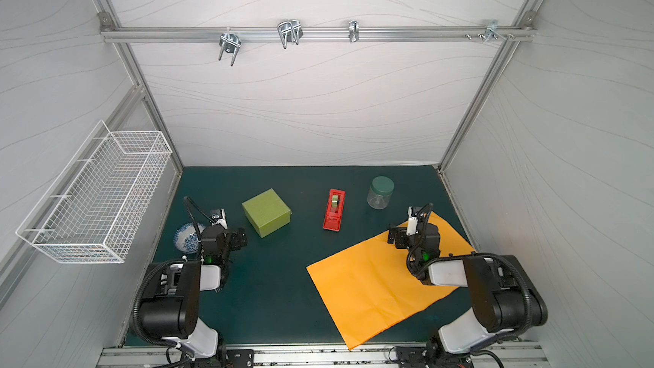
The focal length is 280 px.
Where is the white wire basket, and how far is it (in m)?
(91, 211), 0.696 m
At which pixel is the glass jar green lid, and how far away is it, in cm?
(380, 189), 103.5 cm
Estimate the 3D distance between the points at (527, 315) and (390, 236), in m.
0.478
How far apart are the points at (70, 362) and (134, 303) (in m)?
0.432
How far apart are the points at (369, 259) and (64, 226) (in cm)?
85.9
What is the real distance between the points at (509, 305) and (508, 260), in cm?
9.3
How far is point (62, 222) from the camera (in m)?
0.616
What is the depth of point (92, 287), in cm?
73.6
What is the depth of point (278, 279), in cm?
90.4
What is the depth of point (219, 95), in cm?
100.8
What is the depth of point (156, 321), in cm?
44.7
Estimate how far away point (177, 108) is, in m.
1.032
